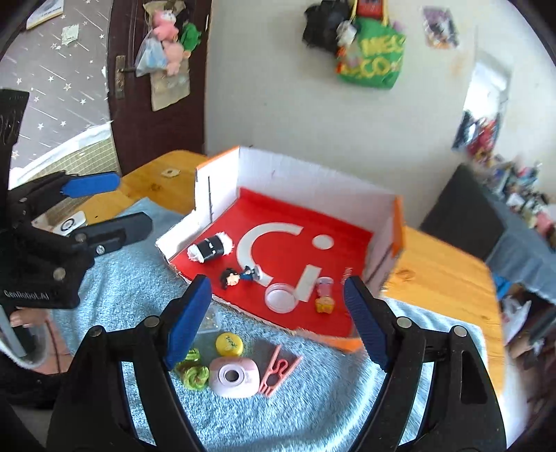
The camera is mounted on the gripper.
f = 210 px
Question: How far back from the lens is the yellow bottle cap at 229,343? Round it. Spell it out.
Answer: Nineteen centimetres.

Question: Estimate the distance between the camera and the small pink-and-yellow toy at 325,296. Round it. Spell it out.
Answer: Twenty-five centimetres.

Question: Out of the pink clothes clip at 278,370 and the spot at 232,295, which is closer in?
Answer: The pink clothes clip at 278,370.

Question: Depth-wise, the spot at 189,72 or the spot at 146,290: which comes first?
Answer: The spot at 146,290.

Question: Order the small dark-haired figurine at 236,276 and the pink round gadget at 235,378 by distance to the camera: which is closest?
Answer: The pink round gadget.

